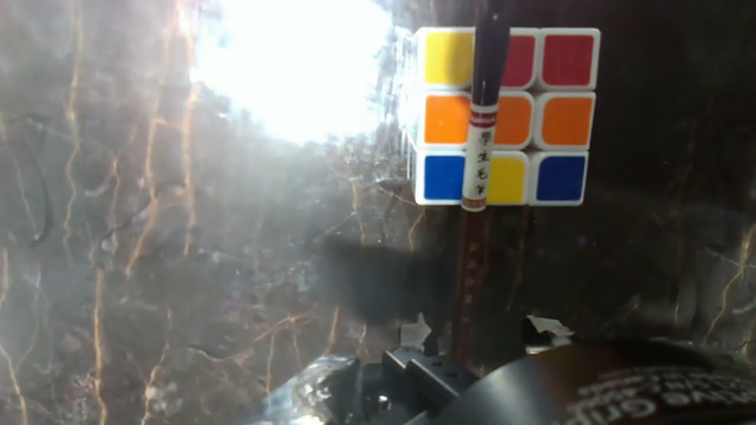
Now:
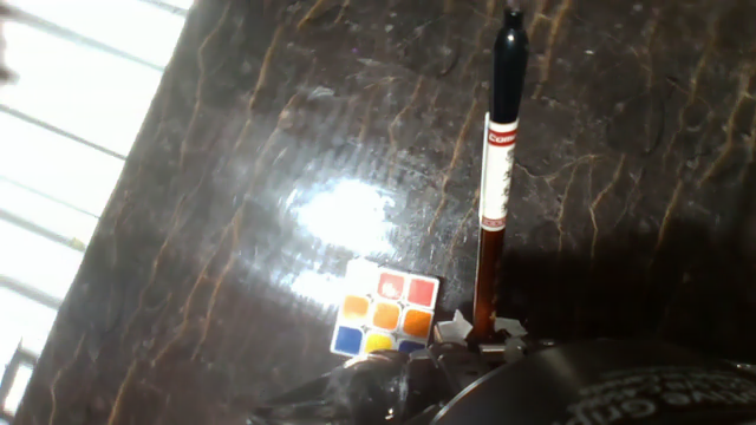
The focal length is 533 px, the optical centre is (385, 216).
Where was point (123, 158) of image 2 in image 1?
out of view
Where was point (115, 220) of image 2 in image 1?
out of view
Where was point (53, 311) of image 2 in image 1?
out of view
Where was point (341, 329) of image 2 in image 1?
[431, 160]
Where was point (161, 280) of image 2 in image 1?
[90, 140]
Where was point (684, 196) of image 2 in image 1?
out of view
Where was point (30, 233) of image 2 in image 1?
out of view
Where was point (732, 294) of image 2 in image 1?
out of view
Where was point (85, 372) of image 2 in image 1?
[31, 301]
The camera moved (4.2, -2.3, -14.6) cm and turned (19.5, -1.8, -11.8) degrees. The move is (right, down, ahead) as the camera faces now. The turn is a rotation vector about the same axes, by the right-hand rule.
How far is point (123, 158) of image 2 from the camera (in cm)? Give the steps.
Same point in image 1: out of view, so can't triangulate
Depth: about 37.9 cm
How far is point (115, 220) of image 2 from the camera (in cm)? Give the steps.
Same point in image 1: out of view, so can't triangulate
Depth: about 37.6 cm
